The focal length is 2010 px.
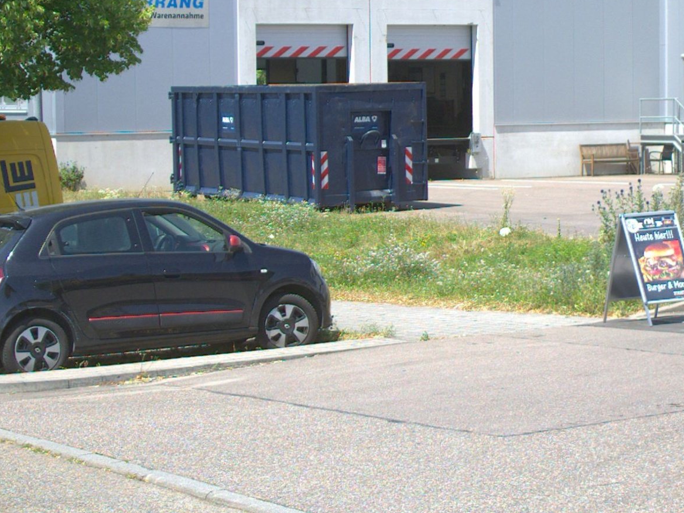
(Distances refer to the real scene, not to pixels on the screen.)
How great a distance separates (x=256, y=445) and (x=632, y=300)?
7328 mm

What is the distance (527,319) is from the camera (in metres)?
20.6

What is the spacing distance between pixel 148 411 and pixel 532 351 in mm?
3755

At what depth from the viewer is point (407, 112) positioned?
3900 centimetres

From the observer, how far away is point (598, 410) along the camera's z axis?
532 inches

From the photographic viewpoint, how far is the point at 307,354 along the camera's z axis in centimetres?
1789

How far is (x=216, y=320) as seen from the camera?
18394mm

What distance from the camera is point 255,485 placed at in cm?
1118

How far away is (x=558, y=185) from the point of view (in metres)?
46.1

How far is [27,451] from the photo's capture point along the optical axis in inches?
528

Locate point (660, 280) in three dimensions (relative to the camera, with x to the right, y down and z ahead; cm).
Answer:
(295, 22, 1854)

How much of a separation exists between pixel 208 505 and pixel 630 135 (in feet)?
152

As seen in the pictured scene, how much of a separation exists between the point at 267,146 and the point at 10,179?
13731 millimetres

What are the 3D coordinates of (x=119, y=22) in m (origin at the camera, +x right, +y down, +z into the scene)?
(-2.67, -2.79, 24.05)

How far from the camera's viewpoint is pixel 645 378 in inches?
590

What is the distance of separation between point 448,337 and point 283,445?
594 cm

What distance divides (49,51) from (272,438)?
11099 mm

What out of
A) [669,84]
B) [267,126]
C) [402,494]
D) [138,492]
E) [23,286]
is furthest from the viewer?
[669,84]

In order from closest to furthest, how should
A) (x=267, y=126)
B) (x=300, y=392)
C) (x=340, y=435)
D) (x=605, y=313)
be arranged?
(x=340, y=435) < (x=300, y=392) < (x=605, y=313) < (x=267, y=126)

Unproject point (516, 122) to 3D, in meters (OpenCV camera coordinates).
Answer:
(4.73, -3.61, 54.24)

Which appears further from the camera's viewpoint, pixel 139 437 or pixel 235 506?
pixel 139 437

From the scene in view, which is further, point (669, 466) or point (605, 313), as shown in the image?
point (605, 313)

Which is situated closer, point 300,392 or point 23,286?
point 300,392
